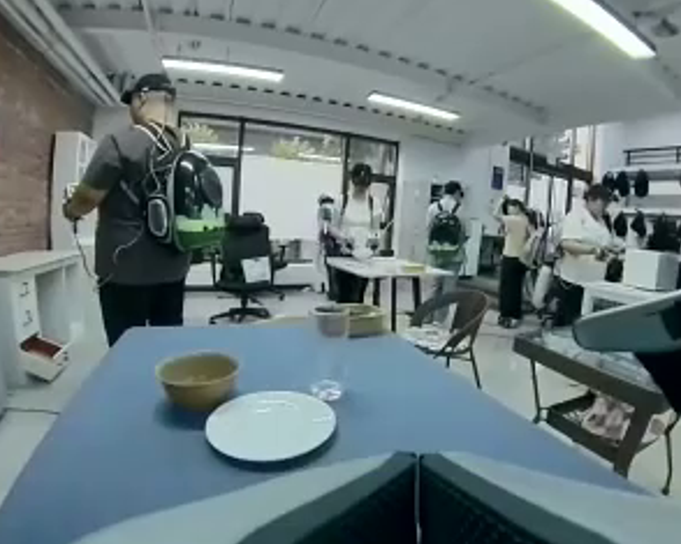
**Question:** How far off is point (135, 459) from whoever took this picture?
[a] 1.29 m
[b] 0.65 m
[c] 0.33 m
**Answer:** [c] 0.33 m

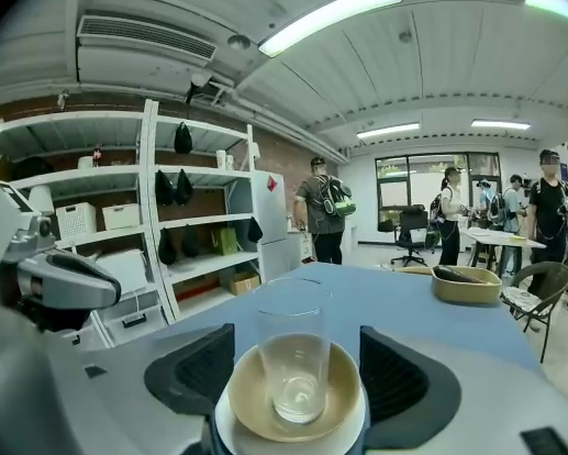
**Question:** How far off is point (434, 267) from whoever took this picture?
[a] 0.33 m
[b] 0.20 m
**Answer:** [a] 0.33 m

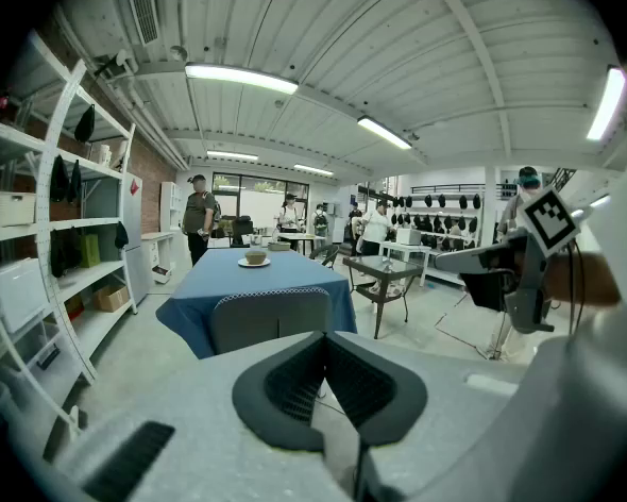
**Question:** How far off is point (373, 315) from whoever took this picture?
[a] 0.87 m
[b] 3.49 m
[c] 1.74 m
**Answer:** [c] 1.74 m

